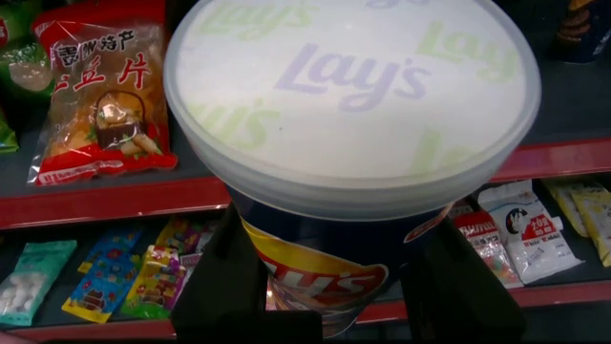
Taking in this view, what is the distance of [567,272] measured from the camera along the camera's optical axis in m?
0.640

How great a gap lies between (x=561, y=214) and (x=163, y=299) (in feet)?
3.047

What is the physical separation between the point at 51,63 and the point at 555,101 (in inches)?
25.43

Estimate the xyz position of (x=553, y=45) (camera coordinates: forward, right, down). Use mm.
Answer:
(459, 366, -190)

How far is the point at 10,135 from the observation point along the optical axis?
0.446m

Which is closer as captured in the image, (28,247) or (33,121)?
(33,121)

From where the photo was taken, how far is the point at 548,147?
1.044ft

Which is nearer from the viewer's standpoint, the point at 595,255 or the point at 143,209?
the point at 143,209

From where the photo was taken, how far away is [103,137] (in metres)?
0.354

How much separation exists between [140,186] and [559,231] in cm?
84.8

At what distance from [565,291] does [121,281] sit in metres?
0.956

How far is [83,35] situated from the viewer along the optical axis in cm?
39.9

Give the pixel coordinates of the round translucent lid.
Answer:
(348, 86)

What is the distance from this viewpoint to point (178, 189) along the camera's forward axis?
341mm

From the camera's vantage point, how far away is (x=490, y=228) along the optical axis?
0.672 metres

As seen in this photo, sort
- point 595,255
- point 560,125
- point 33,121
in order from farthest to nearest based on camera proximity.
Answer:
point 595,255, point 33,121, point 560,125

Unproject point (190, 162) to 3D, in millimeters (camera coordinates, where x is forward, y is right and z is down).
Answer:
(360, -134, -13)

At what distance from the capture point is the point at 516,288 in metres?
0.632
